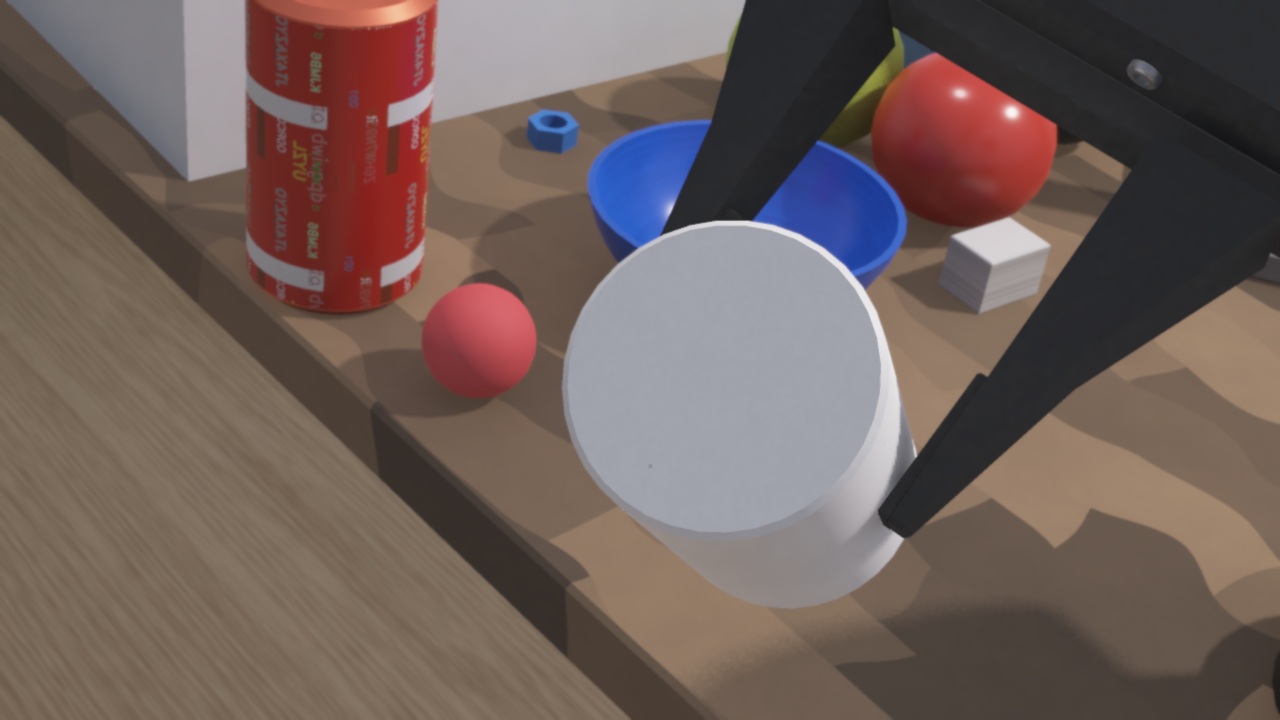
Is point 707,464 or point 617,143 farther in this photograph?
point 617,143

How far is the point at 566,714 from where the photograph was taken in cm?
155.1

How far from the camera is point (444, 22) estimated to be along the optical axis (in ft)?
2.52

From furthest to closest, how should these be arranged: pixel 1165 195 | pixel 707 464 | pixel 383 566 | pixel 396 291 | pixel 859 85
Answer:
1. pixel 383 566
2. pixel 396 291
3. pixel 859 85
4. pixel 1165 195
5. pixel 707 464

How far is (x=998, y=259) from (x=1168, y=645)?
0.19 meters

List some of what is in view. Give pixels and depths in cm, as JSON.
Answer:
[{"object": "cylinder", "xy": [742, 410], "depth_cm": 22.5}, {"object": "block", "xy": [994, 265], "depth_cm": 70.5}]

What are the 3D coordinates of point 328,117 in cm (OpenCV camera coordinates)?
(-10.6, -8.2, 61.2)

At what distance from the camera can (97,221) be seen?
6.869ft

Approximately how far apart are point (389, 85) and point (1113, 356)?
1.307 ft

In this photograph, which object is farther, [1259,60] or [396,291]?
[396,291]

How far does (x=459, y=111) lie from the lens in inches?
31.47

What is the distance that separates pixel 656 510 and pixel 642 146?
1.667ft

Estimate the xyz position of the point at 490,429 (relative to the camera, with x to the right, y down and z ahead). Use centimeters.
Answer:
(-5.1, 2.4, 61.9)

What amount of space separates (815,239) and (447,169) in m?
0.16

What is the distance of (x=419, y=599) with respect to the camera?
5.396 ft

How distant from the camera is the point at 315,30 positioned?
23.39 inches

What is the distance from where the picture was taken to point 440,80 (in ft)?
2.57

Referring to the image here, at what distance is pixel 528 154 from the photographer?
780mm
